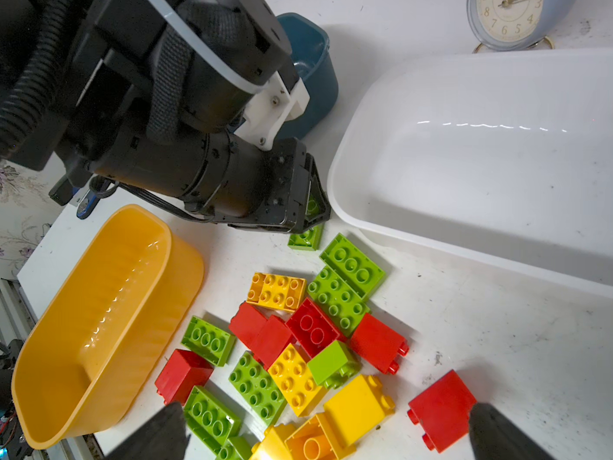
Which side of the image, left or right, is nearer to the white container near [549, 165]? right
Would pushing the green brick near [251, 380] to the right, as seen from the camera, move it toward the red lego near [439, 409]? yes
Would it be wrong to say the gripper is to the right of the green brick near [251, 380] in the wrist camera image? no
To get the red lego near [439, 409] farther from the gripper, should someone slide it right or left in the camera image? right
